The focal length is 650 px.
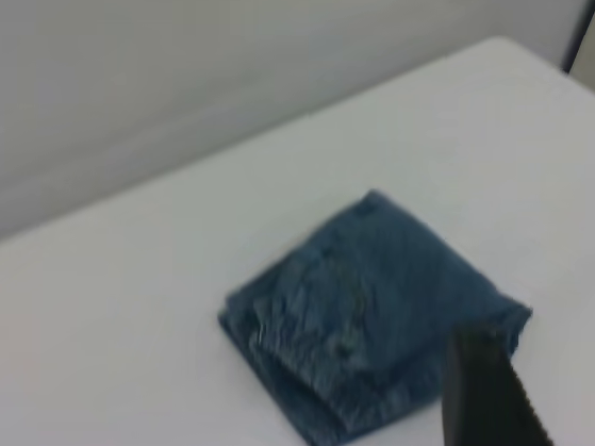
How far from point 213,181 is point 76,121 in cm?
17.4

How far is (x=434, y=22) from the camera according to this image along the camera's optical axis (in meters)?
1.018

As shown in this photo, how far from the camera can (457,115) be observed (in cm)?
91.6

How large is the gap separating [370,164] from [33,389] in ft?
1.542

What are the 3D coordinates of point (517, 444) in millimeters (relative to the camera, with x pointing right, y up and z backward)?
(29, -29, -84)

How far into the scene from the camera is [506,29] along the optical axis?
1.132 meters

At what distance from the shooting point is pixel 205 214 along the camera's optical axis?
78.1cm

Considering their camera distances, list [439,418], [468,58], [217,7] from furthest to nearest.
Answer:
[468,58], [217,7], [439,418]

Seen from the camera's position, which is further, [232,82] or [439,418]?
[232,82]

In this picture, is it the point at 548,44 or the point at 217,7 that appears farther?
the point at 548,44

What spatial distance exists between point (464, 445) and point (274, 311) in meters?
0.554

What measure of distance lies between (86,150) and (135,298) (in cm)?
23.1

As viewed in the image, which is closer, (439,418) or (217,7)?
(439,418)

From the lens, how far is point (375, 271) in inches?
25.82

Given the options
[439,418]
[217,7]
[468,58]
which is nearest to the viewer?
[439,418]

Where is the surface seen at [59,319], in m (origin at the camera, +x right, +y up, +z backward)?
(-0.245, -0.100, -0.682)

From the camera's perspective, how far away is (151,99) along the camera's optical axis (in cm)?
82.7

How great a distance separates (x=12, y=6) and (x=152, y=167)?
0.295 meters

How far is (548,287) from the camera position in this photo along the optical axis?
72.0 centimetres

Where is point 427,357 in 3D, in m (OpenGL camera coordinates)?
(0.122, -0.126, -0.608)

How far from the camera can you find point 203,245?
29.53 inches

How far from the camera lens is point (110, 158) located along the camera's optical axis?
855 mm

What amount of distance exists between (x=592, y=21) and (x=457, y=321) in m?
0.868
